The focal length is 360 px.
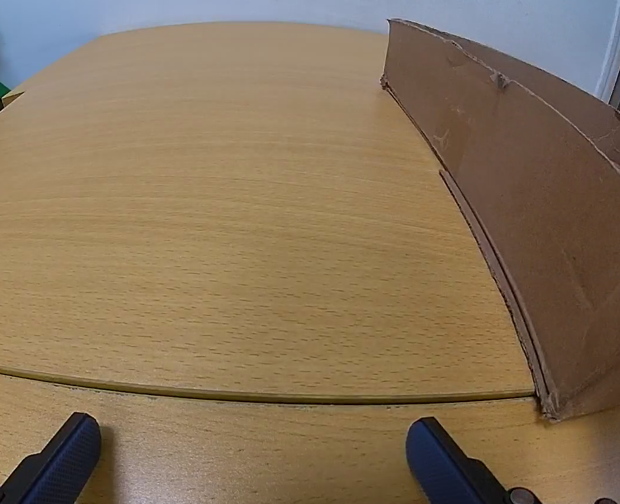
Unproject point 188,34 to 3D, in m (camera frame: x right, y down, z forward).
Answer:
(-0.188, -0.385, 0.524)

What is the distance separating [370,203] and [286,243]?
0.059 metres

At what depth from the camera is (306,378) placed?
0.121 meters

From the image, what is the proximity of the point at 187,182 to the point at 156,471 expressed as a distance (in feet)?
0.497

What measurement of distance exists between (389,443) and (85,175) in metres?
0.221

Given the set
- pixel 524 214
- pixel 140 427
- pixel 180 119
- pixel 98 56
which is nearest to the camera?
pixel 140 427

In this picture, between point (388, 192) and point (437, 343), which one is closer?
point (437, 343)

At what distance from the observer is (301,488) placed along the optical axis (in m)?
0.094

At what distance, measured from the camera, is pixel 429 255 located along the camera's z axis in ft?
0.582

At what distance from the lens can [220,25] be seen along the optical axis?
0.589 meters

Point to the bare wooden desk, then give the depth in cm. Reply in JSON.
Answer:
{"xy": [190, 208], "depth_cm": 17.8}

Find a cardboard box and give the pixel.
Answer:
(557,232)

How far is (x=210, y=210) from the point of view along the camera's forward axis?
17.9cm

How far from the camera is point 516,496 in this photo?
0.063 m

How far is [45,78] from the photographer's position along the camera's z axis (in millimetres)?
380

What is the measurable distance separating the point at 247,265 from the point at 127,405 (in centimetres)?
7.7

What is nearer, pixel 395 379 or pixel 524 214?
pixel 395 379

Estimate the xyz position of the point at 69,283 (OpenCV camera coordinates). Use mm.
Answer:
(-105, 11, 135)

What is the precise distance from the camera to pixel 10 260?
0.140m
